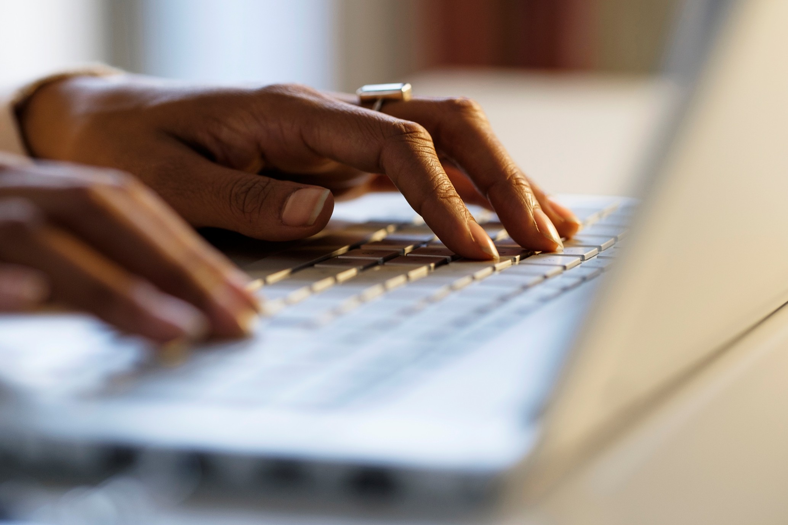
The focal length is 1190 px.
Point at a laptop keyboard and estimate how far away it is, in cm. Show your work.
Location: (379, 314)
Opposite edges: (127, 393), (623, 235)
Size in the image = √((623 - 127)² + (393 - 235)²) = 521 px
Real size ≈ 14.5 cm
Distance = focal length · real size / size in the image = 1190 · 14.5 / 521 = 33.1 cm
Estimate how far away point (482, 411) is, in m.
0.28
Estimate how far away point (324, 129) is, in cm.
46.3
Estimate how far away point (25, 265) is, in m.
0.32
